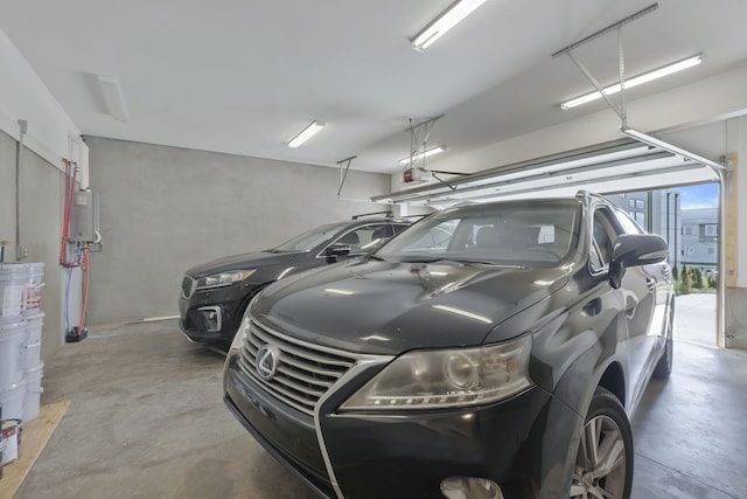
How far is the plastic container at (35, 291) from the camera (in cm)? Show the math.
Endpoints: (37, 262), (34, 313)
Real size: about 34.2 cm
Apparent size = sqrt((37 - 34)^2 + (313 - 262)^2) = 51 px
Focal length: about 340 px
Depth = focal length * real size / apparent size = 340 * 34.2 / 51 = 228.0 cm
